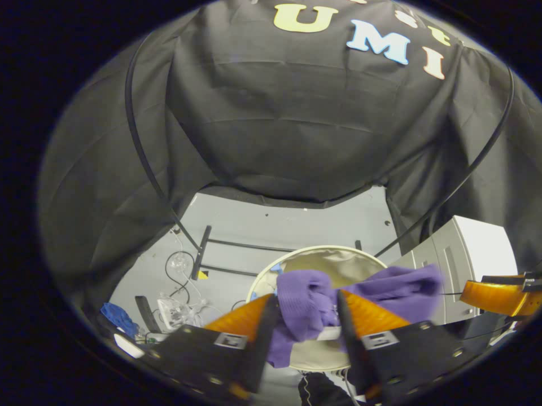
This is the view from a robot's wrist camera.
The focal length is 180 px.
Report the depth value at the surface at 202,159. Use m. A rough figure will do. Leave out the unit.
0.98
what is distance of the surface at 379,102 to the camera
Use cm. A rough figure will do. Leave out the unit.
68
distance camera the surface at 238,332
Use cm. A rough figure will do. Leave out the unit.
7
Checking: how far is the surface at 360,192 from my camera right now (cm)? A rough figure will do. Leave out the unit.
119
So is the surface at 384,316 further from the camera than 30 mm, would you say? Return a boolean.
True
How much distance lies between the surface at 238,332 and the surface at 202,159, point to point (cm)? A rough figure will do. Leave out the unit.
105
